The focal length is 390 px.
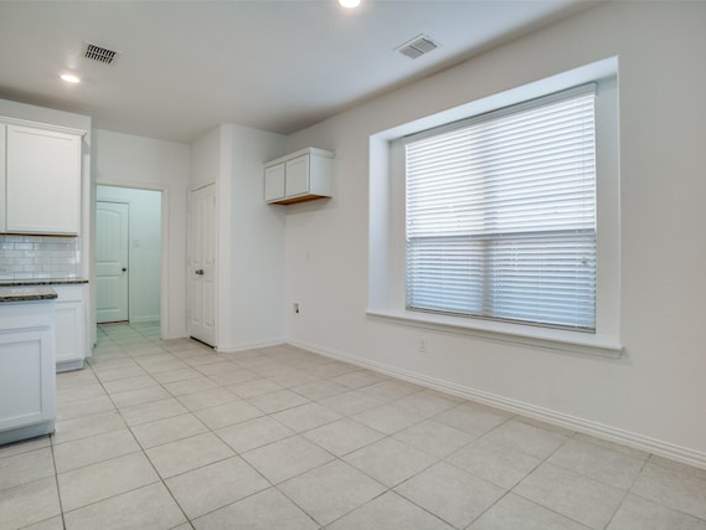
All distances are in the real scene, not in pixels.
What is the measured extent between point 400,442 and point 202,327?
3.47 meters

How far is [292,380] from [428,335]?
1.29 meters

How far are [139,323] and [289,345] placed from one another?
10.7 feet

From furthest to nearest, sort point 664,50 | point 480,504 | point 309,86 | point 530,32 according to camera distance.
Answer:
point 309,86, point 530,32, point 664,50, point 480,504

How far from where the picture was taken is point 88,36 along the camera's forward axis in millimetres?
2830

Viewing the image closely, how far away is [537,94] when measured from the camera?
2.85 m

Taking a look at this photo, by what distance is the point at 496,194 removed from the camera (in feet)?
10.4

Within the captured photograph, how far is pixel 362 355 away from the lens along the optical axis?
402 cm

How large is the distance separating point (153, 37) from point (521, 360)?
3.47 m

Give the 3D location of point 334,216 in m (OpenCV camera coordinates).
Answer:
(-0.20, -0.54, 4.38)

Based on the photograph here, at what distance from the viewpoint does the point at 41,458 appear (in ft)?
7.32

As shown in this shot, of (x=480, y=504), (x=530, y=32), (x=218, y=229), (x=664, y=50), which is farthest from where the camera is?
(x=218, y=229)

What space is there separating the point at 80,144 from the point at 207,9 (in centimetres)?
244

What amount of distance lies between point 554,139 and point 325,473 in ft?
8.78

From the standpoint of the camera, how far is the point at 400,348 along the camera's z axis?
3644 millimetres

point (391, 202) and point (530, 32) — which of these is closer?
point (530, 32)

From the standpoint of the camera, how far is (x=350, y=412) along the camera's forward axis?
9.30 feet

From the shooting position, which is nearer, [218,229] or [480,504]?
[480,504]

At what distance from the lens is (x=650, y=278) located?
2200mm

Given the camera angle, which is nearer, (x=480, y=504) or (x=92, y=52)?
(x=480, y=504)

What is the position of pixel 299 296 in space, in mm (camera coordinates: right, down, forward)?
(-649, 382, 4866)

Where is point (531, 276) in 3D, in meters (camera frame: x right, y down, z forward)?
(1.36, 0.09, 2.96)

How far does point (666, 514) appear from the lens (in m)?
1.69
